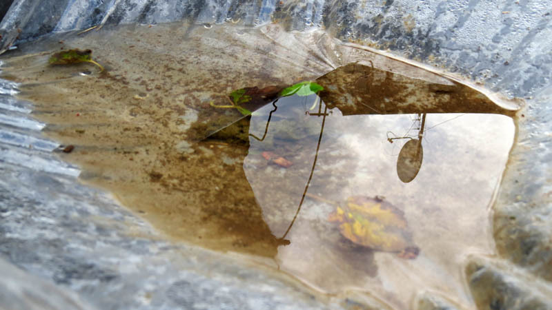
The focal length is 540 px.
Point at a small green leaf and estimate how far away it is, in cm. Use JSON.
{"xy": [73, 58], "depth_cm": 41.6}
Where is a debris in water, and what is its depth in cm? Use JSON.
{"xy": [375, 225], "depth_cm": 30.2}
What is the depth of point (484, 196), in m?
0.32
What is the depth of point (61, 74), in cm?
40.4
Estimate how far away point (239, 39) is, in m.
0.46
